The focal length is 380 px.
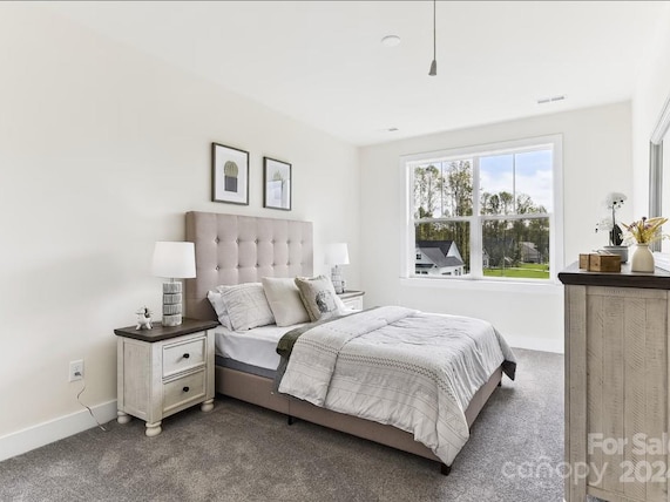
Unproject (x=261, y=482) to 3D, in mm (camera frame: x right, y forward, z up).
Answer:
(-376, 1958, -1179)

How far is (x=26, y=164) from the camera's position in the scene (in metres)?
2.29

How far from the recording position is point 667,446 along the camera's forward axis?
151cm

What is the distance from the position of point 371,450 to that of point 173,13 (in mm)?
2941

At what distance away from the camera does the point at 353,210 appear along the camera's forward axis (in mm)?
5489

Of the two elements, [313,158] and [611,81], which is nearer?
[611,81]

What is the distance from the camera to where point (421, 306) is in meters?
5.16

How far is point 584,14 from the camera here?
244 cm

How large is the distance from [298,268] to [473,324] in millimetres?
1980

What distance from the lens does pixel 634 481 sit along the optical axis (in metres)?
1.58

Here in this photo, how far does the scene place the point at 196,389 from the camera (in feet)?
9.00

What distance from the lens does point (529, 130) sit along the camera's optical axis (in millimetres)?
4423

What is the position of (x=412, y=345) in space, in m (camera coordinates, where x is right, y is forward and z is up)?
(0.49, 2.43, -0.60)

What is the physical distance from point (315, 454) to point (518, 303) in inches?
129

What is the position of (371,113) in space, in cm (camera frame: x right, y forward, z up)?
(40, 419, 150)

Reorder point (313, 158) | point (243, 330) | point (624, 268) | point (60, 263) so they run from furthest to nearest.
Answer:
point (313, 158) > point (243, 330) > point (60, 263) > point (624, 268)

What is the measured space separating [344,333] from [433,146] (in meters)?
3.37

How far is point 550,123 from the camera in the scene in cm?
430

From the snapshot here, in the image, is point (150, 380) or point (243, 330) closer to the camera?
point (150, 380)

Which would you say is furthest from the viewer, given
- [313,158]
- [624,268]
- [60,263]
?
[313,158]

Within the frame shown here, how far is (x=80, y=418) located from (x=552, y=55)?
4.23 m

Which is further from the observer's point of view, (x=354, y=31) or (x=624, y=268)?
(x=354, y=31)

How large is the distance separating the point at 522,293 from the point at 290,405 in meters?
3.19
